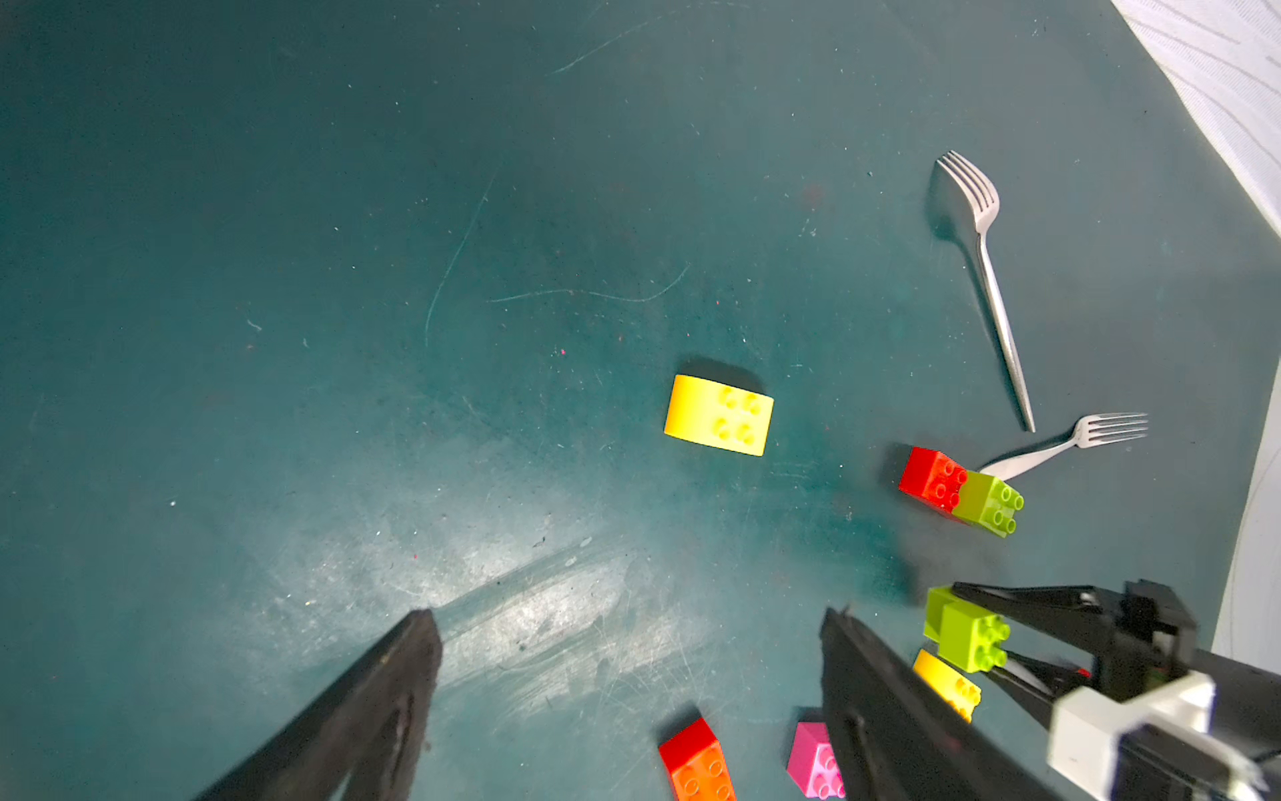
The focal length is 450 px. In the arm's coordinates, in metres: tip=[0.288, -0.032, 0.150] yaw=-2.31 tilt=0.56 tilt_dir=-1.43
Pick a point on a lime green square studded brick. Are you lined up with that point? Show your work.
Lime green square studded brick: at (989, 504)
Where the gripper would land: (528, 482)
Gap right in the image: about 0.294 m
Gap up in the image: about -0.031 m
Image right, in the arm's axes = (cos(yaw), sin(yaw)) = (cos(-2.31), sin(-2.31)) = (-0.674, -0.739)
Image up, in the arm's axes = (-sin(yaw), cos(yaw)) = (0.739, -0.674)
Move = gap right * image right + gap up * image up = 0.294 * (-0.674, -0.739) + (-0.031) * (0.739, -0.674) = (-0.221, -0.196) m
New position = tip + move = (0.288, -0.032) + (-0.221, -0.196) = (0.067, -0.228) m
Distance to move = sqrt((-0.221)^2 + (-0.196)^2) = 0.295 m
Lined up (within 0.02 m)? 0.295 >= 0.02, so no
